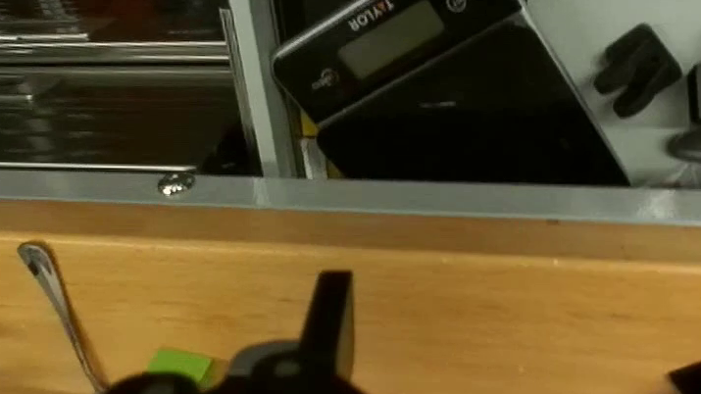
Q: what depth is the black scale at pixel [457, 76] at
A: Approximately 41.0 cm.
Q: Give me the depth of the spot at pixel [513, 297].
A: Approximately 34.4 cm.
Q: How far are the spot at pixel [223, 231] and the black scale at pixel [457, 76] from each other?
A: Approximately 15.7 cm.
